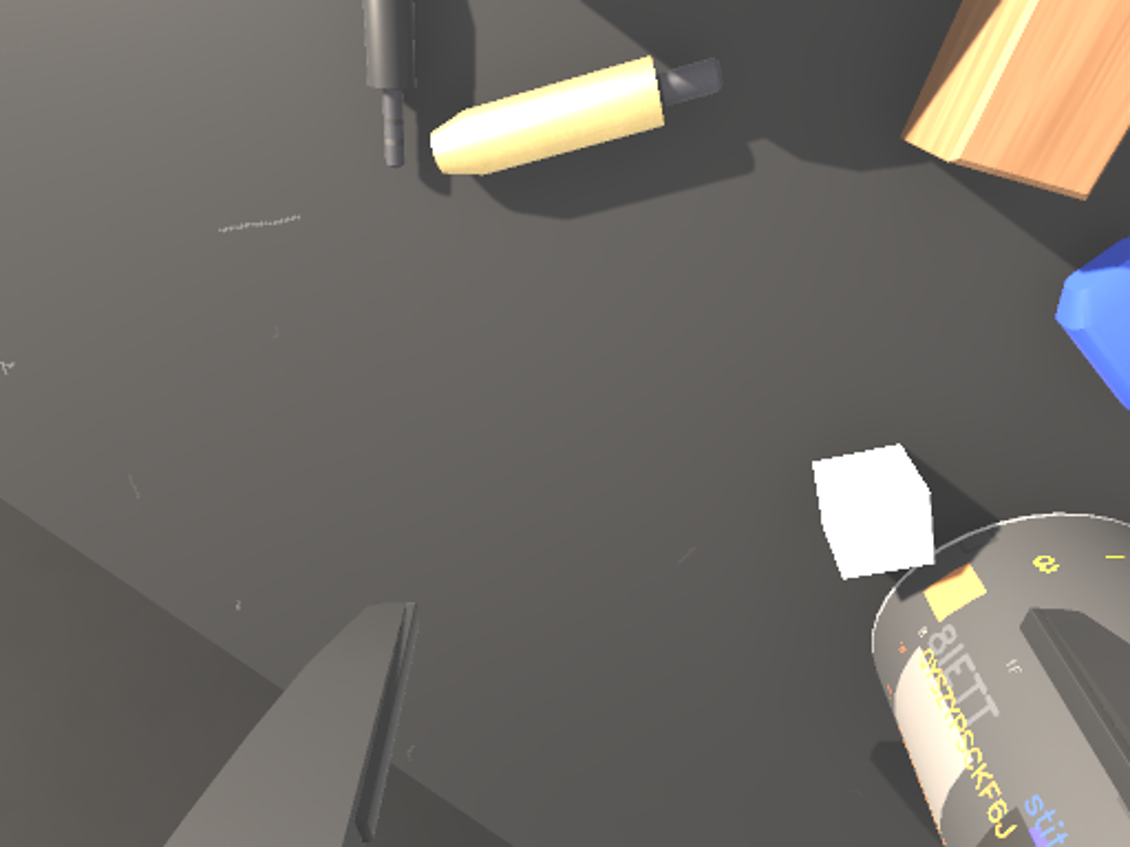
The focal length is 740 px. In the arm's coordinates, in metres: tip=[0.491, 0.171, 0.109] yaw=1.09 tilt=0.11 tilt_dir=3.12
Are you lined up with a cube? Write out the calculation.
Cube: pixel (875, 512)
Where the gripper would land: (688, 427)
Gap right in the picture ≈ 0.037 m
Gap up in the picture ≈ -0.009 m
Picture right, in the arm's axes = (cos(yaw), sin(yaw)) = (cos(1.09), sin(1.09)) = (0.462, 0.887)
Picture up, in the arm's axes = (-sin(yaw), cos(yaw)) = (-0.887, 0.462)
Move = gap right × picture right + gap up × picture up = 0.037 × (0.462, 0.887) + (-0.009) × (-0.887, 0.462) = (0.025, 0.029) m
Target = tip + move = (0.491, 0.171) + (0.025, 0.029) = (0.516, 0.200) m
Length of the move = √(0.025² + 0.029²) = 0.038 m
Lined up (within 0.02 m)? 0.038 ≥ 0.02, so no
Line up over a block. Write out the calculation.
Block: pixel (1029, 91)
Where the gripper would land: (688, 427)
Gap right in the picture ≈ 0.041 m
Gap up in the picture ≈ 0.073 m
Picture right, in the arm's axes = (cos(yaw), sin(yaw)) = (cos(1.09), sin(1.09)) = (0.462, 0.887)
Picture up, in the arm's axes = (-sin(yaw), cos(yaw)) = (-0.887, 0.462)
Move = gap right × picture right + gap up × picture up = 0.041 × (0.462, 0.887) + 0.073 × (-0.887, 0.462) = (-0.046, 0.070) m
Target = tip + move = (0.491, 0.171) + (-0.046, 0.070) = (0.445, 0.241) m
Length of the move = √((-0.046)² + 0.070²) = 0.084 m
Lined up to begin with (within 0.02 m)? 0.084 ≥ 0.02, so no
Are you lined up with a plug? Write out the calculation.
Plug: pixel (568, 115)
Where the gripper would land: (688, 427)
Gap right in the picture ≈ -0.028 m
Gap up in the picture ≈ 0.068 m
Picture right, in the arm's axes = (cos(yaw), sin(yaw)) = (cos(1.09), sin(1.09)) = (0.462, 0.887)
Picture up, in the arm's axes = (-sin(yaw), cos(yaw)) = (-0.887, 0.462)
Move = gap right × picture right + gap up × picture up = -0.028 × (0.462, 0.887) + 0.068 × (-0.887, 0.462) = (-0.073, 0.007) m
Target = tip + move = (0.491, 0.171) + (-0.073, 0.007) = (0.418, 0.178) m
Length of the move = √((-0.073)² + 0.007²) = 0.073 m
Lined up (within 0.02 m)? 0.073 ≥ 0.02, so no
